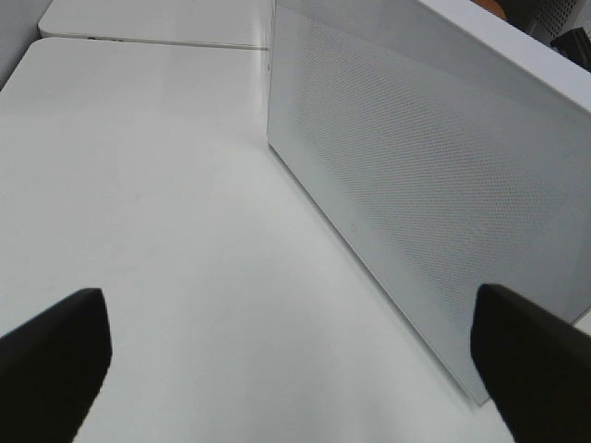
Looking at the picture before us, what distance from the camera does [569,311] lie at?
0.246m

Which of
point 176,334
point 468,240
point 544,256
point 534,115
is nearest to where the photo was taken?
point 534,115

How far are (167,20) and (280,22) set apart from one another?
37.7cm

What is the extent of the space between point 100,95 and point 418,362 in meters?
0.486

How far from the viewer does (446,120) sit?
0.913 feet

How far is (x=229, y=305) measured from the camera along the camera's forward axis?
39.8 centimetres

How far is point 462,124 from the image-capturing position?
0.268 meters

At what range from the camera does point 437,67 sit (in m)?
0.270

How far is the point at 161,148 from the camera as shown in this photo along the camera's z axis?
52.6 centimetres

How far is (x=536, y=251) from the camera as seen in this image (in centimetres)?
25.3

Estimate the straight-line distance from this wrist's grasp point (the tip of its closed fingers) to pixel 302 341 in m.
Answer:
0.273

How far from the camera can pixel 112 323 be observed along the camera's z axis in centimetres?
38.0

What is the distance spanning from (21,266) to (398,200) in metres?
0.334

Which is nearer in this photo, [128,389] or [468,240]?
[468,240]

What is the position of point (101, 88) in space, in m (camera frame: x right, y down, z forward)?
(-0.250, -0.147, 0.595)

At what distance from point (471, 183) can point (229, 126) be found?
1.142ft

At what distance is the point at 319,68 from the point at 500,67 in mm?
178

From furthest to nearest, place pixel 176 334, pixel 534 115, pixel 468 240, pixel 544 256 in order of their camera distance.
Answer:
pixel 176 334 > pixel 468 240 > pixel 544 256 > pixel 534 115

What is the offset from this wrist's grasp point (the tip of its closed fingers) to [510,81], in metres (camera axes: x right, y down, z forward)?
(0.109, -0.092, 0.110)

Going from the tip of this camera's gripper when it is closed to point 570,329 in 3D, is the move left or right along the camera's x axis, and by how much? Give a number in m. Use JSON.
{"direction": "right", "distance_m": 0.057}

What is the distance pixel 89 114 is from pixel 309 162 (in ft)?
0.950

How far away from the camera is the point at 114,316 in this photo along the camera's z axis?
1.262ft

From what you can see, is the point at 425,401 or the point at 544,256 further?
the point at 425,401

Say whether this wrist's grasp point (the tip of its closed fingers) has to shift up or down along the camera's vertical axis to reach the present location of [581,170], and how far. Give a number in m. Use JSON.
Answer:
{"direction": "up", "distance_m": 0.046}

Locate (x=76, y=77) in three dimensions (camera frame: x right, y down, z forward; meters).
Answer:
(-0.287, -0.164, 0.607)

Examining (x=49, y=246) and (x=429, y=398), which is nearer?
(x=429, y=398)

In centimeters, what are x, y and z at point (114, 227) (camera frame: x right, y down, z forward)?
(-17.4, 2.6, 44.7)
